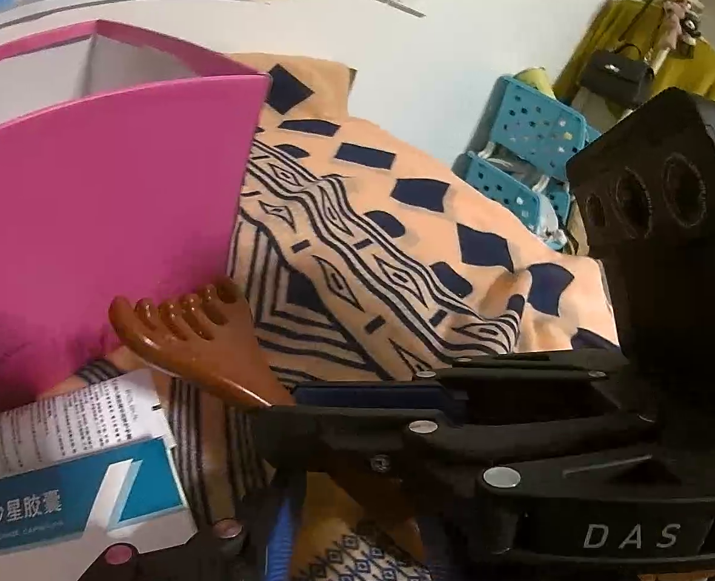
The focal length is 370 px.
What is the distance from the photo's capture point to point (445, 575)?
5.7cm

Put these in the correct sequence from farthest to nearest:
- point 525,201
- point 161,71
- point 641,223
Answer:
point 525,201 > point 161,71 > point 641,223

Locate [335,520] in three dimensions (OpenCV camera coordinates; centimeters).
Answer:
(-0.8, 8.0, 11.2)

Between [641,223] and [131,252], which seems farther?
[131,252]

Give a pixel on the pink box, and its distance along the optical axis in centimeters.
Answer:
(54,214), 7.8 centimeters

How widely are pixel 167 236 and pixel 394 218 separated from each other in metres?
0.188

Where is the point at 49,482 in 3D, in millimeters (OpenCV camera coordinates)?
(-95, 52, 73)

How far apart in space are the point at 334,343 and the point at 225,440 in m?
0.069

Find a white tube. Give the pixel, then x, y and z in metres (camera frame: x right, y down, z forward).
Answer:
[54,429], at (-0.101, 0.040, 0.087)

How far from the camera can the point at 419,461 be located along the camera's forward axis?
75 millimetres

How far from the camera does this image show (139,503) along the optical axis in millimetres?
80

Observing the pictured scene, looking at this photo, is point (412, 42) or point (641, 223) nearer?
point (641, 223)

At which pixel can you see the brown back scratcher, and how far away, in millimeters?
(203, 337), 113 millimeters

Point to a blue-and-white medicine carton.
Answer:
[40,535]

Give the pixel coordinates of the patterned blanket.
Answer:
(417, 226)

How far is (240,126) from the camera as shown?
4.58 inches

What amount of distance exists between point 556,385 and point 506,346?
0.242 ft

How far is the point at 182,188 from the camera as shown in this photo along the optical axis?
115 mm

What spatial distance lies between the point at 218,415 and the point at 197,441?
1.4 cm

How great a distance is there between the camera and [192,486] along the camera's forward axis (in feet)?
0.346

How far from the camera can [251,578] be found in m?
0.058

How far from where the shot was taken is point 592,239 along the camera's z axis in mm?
120
